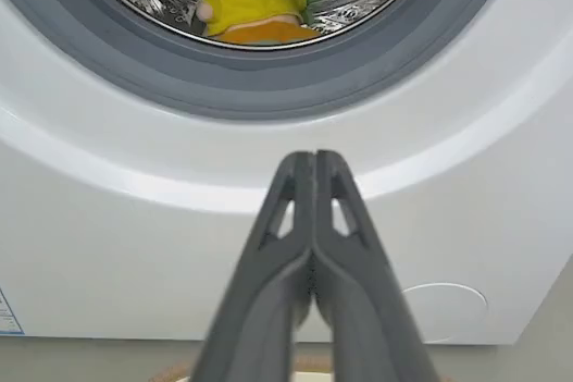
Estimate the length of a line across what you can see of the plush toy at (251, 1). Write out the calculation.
Actual size: about 11.5 cm
Edges: (200, 1), (308, 1)
Size in the image = 308 - 200 = 108 px
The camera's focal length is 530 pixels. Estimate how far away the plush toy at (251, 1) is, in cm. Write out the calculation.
Distance from the camera = focal length * actual size / size in the image = 530 * 11.5 / 108 = 56.4 cm
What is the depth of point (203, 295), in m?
0.505
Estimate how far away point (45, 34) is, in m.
0.351
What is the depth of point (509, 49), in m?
0.369
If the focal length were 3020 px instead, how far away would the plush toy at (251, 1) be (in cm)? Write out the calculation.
Distance from the camera = focal length * actual size / size in the image = 3020 * 11.5 / 108 = 321.6 cm
